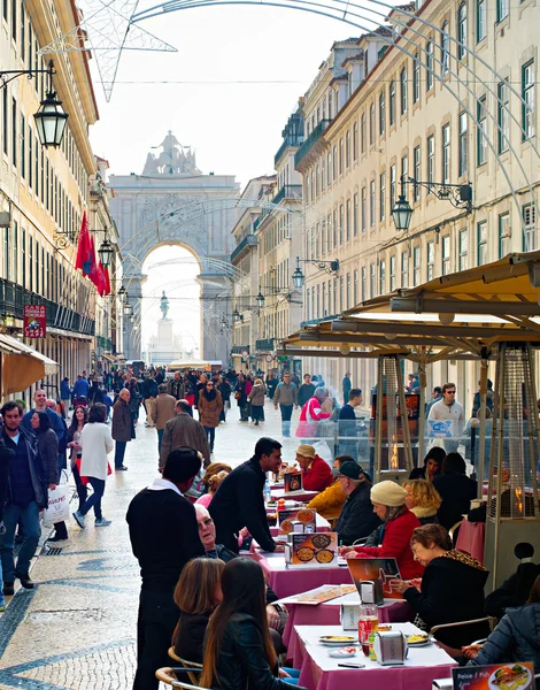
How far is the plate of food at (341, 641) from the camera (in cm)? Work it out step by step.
Edges: (318, 640), (357, 641)
Physical size ≈ 21.9 cm
Apparent size = √((357 - 318)² + (641 - 640)²) = 39 px
Focal length ≈ 1170 px
Distance = focal length × physical size / apparent size = 1170 × 21.9 / 39 = 657.0 cm
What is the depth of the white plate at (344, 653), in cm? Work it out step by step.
Edges: (328, 654), (357, 651)
Physical size ≈ 15.6 cm
Apparent size = √((357 - 328)² + (654 - 651)²) = 29 px
Distance = focal length × physical size / apparent size = 1170 × 15.6 / 29 = 629.4 cm
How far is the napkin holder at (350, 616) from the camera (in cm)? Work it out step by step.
Edges: (350, 602), (350, 631)
Physical size ≈ 16.7 cm
Apparent size = 631 - 602 = 29 px
Distance = focal length × physical size / apparent size = 1170 × 16.7 / 29 = 673.8 cm
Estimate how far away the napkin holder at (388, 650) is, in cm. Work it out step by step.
Edges: (390, 630), (390, 665)
Physical size ≈ 18.6 cm
Apparent size = 665 - 630 = 35 px
Distance = focal length × physical size / apparent size = 1170 × 18.6 / 35 = 621.8 cm
